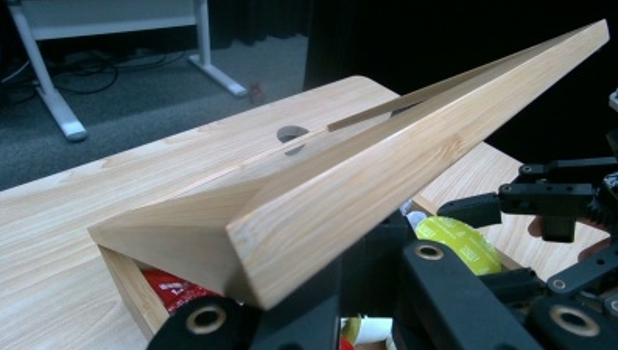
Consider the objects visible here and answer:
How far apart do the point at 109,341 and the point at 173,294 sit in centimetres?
7.6

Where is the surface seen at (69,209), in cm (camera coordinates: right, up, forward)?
(-22.9, -3.3, 32.6)

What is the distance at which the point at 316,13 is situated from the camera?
1.378m

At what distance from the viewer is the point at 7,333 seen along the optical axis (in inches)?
9.49

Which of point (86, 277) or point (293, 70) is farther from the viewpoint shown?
point (293, 70)

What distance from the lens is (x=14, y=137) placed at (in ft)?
4.402

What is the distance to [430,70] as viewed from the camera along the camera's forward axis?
102.4 centimetres

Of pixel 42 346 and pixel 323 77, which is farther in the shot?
pixel 323 77

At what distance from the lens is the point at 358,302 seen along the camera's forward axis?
82mm

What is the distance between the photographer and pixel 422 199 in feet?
0.991

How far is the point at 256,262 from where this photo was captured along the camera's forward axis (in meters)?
0.052

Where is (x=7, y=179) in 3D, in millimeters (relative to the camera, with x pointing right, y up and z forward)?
(-1039, -16, 1183)

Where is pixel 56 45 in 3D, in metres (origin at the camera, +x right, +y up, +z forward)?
(-1.309, 0.671, 1.786)

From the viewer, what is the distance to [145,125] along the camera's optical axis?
150.4 centimetres

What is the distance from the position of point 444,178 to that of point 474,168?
0.199 ft

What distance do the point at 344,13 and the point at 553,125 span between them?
0.808m

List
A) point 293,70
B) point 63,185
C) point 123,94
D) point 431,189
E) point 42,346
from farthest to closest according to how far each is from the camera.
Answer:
point 293,70 > point 123,94 > point 431,189 > point 63,185 > point 42,346

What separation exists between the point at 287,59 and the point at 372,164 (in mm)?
2328

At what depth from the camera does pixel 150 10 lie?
1641 mm

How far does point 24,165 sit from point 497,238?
4.976 ft

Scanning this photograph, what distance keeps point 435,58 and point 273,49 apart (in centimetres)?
158.4

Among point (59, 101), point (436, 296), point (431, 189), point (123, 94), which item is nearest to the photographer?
point (436, 296)

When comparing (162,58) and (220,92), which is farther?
(162,58)
